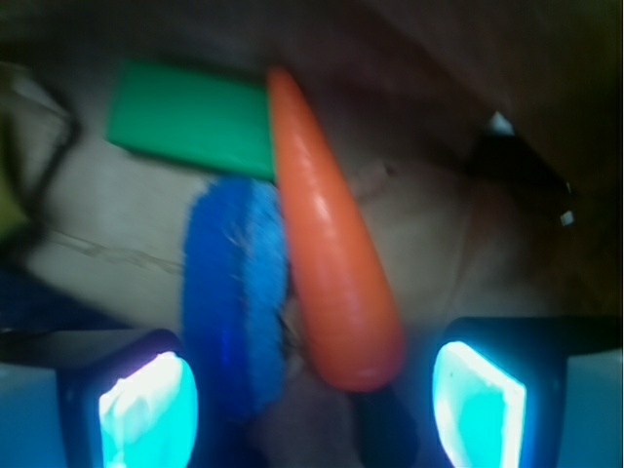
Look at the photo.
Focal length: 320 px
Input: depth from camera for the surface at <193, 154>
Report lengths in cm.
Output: 10.3 cm
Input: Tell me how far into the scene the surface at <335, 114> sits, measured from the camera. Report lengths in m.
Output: 0.116 m
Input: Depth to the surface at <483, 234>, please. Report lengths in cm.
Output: 11.2 cm
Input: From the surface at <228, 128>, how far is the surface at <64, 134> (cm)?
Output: 6.1 cm
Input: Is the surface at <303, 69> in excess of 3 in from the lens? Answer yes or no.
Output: yes
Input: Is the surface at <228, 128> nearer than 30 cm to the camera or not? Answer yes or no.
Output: yes
